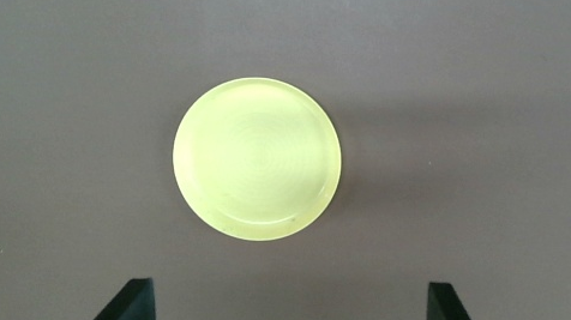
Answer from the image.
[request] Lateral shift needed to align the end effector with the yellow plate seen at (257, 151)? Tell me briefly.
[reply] Maybe 63 mm left.
